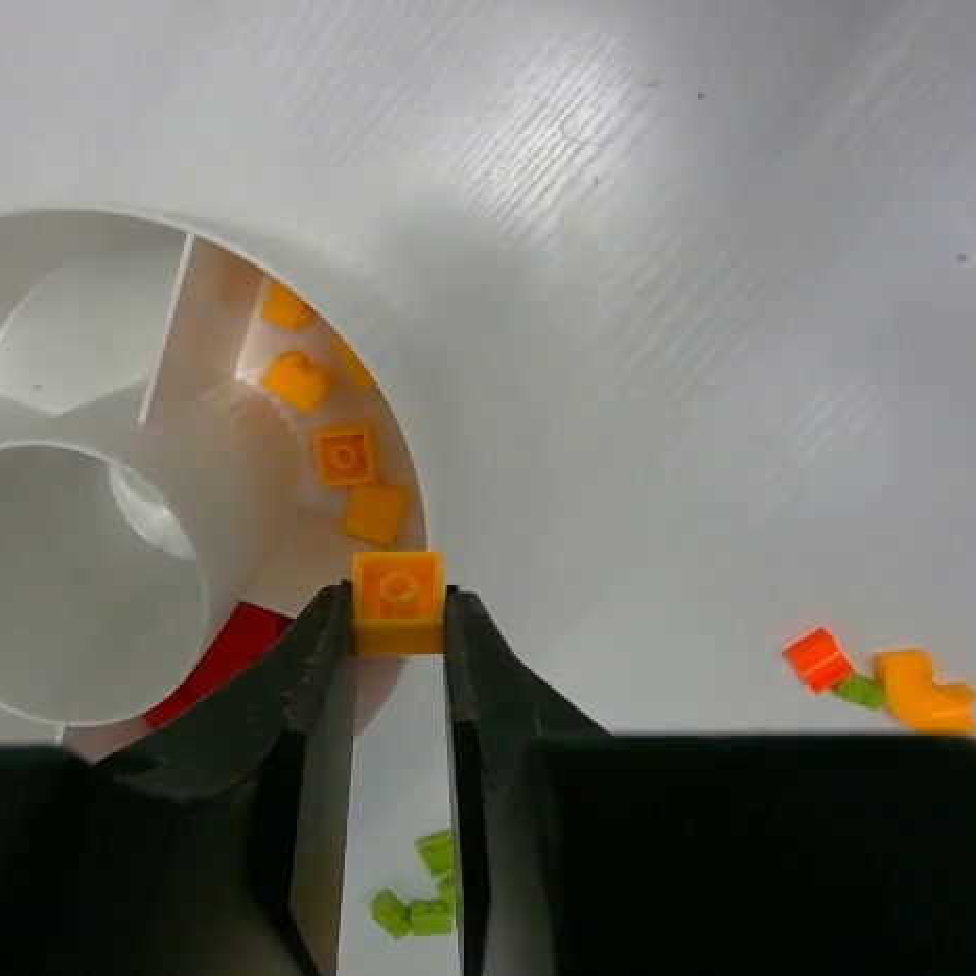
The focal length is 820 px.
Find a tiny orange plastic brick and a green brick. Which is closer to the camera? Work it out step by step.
Tiny orange plastic brick: pixel (400, 586), depth ~ 15.4 cm
Green brick: pixel (391, 914), depth ~ 32.0 cm
Depths: 15.4 < 32.0
Answer: tiny orange plastic brick
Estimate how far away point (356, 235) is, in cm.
25.2
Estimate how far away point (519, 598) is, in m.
0.285
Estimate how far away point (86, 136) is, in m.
0.246
